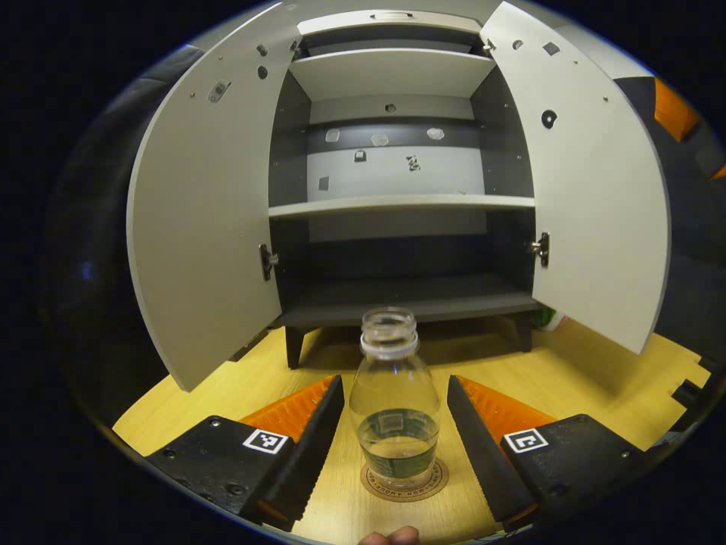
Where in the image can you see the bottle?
(395, 409)

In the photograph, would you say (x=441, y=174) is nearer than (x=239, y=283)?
No

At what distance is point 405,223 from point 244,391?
566 millimetres

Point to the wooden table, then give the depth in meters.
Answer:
(578, 378), 0.261 meters

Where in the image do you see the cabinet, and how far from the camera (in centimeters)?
(396, 197), 34.8 centimeters

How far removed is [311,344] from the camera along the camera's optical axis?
0.533 metres

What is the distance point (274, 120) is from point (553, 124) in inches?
19.35

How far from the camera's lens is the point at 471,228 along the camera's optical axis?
59.4cm

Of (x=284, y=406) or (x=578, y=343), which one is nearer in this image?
(x=284, y=406)

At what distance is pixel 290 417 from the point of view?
0.309ft

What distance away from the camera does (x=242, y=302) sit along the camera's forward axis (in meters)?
0.290

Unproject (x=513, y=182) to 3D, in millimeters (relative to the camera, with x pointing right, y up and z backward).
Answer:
(318, 227, -414)

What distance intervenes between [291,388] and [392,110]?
2.666 ft

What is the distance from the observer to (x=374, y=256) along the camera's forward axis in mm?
628

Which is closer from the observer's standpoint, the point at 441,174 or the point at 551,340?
the point at 551,340

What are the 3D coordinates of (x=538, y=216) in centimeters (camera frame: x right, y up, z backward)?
(30.0, 11.3, -32.8)

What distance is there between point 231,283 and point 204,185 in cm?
13.6

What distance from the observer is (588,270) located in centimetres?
21.7

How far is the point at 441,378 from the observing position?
0.367 metres

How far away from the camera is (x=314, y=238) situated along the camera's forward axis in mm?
625

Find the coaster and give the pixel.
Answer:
(406, 485)
